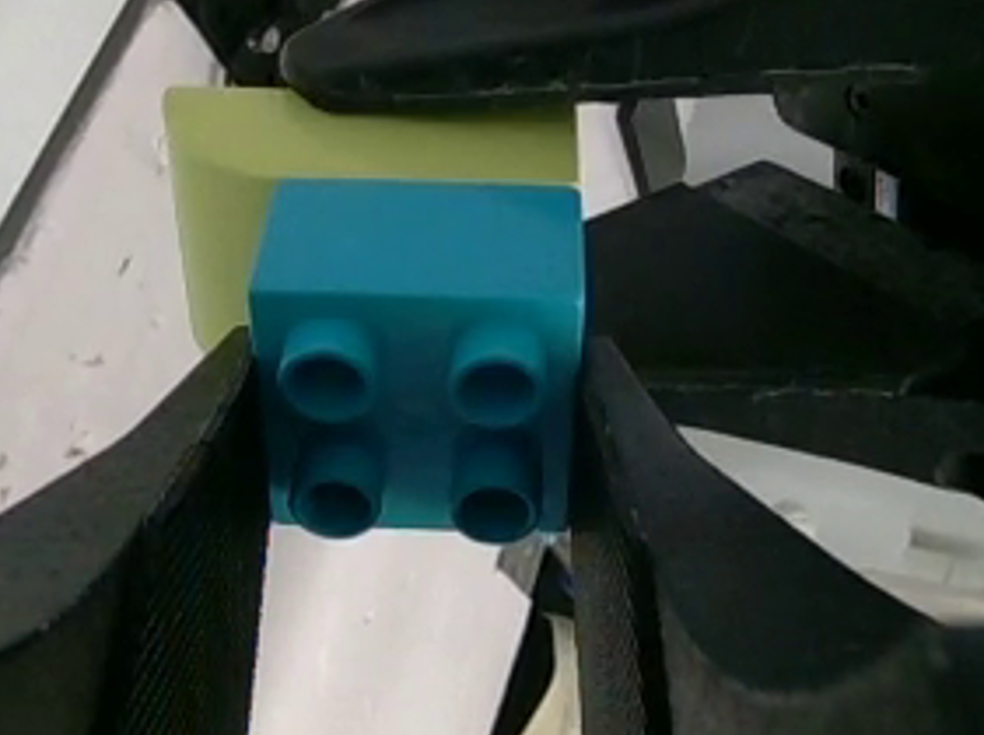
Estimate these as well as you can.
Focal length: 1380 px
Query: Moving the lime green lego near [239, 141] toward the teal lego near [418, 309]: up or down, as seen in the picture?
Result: down
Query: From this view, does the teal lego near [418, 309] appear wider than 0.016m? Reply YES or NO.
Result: YES
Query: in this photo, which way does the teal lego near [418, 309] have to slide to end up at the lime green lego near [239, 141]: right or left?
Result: left
